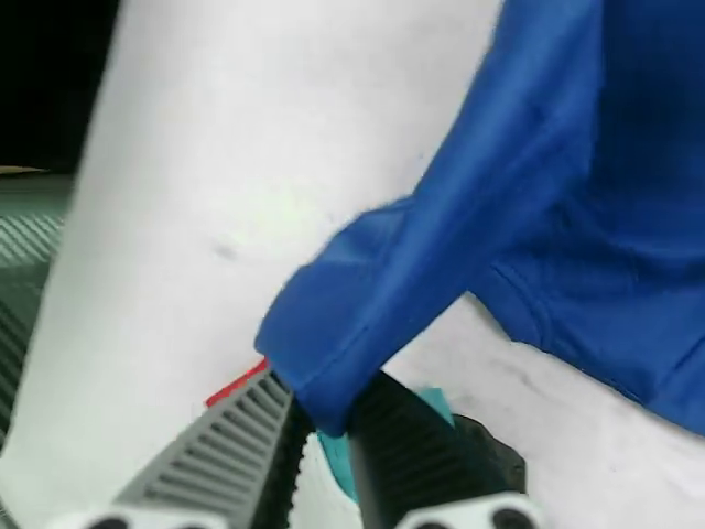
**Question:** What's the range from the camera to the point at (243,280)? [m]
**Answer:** 0.339

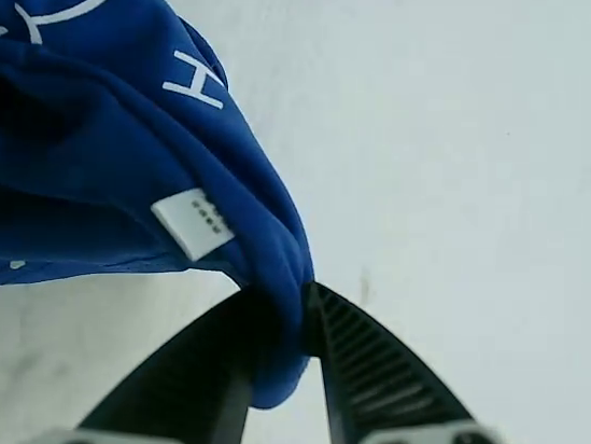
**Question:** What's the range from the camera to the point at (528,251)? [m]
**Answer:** 0.294

